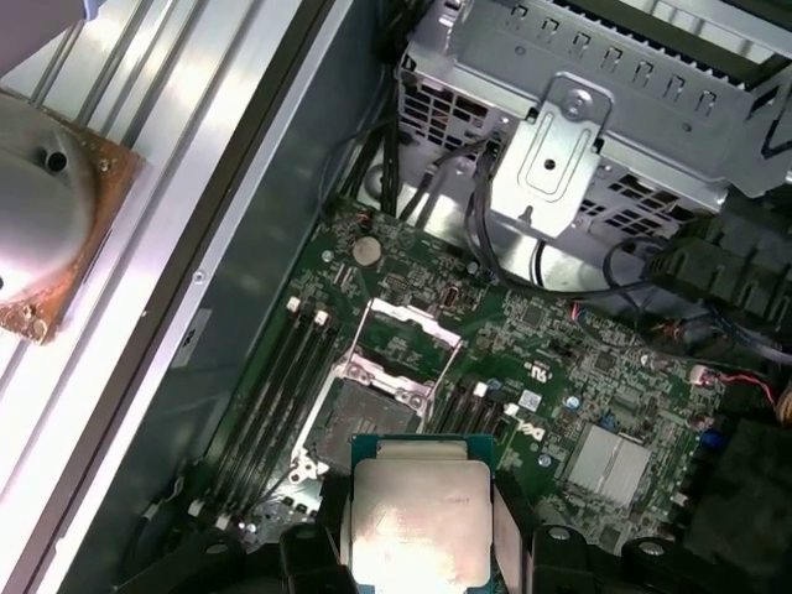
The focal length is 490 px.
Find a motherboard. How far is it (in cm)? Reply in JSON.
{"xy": [391, 337], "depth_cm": 33.9}
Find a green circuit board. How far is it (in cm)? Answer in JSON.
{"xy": [562, 384], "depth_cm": 33.7}
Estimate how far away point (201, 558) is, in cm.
9.8
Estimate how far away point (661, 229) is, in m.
0.318
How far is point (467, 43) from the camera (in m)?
0.268
